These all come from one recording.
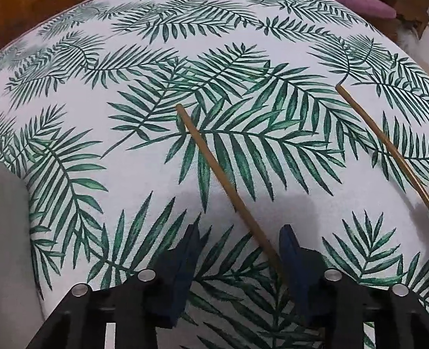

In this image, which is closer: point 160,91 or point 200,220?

point 200,220

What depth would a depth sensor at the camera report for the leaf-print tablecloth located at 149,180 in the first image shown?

15.0 centimeters

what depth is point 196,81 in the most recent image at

19.5 centimeters

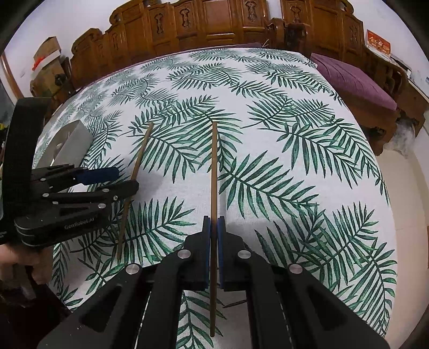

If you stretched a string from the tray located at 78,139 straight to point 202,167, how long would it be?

25.1 centimeters

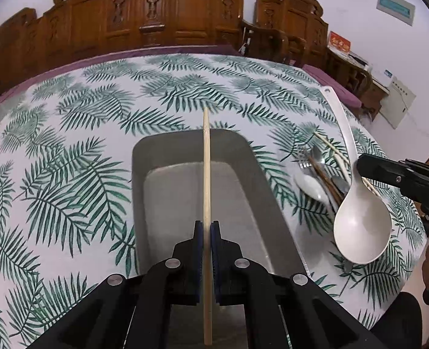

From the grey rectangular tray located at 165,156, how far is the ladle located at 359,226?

21.8 centimeters

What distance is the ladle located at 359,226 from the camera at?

12.4 centimeters

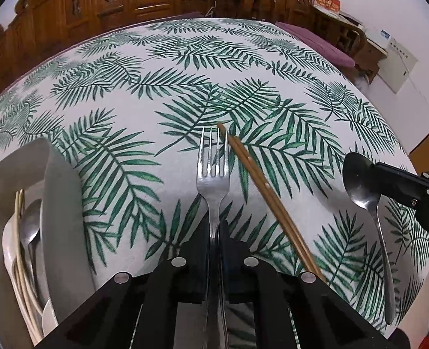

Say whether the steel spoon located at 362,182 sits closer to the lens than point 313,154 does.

yes

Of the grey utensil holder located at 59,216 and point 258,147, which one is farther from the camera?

point 258,147

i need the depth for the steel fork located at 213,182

14.8 centimeters

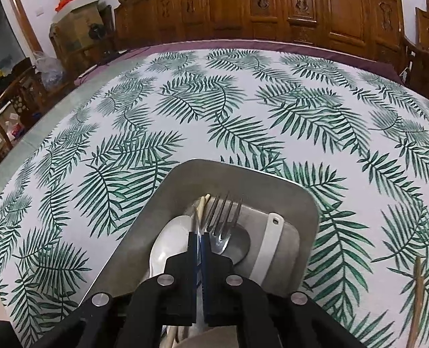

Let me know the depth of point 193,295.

7.1 centimeters

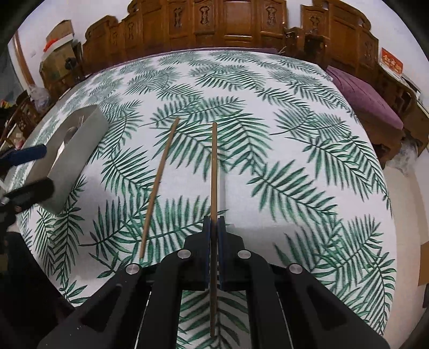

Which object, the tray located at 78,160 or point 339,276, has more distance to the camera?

the tray located at 78,160

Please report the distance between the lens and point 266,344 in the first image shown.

9.9 centimeters

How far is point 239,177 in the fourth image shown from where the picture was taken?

15.5 centimeters

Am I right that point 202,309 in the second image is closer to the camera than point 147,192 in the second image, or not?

yes

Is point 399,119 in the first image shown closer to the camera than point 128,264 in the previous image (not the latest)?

no

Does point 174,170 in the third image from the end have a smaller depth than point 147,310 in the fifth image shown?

no

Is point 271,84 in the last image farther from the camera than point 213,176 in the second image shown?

yes

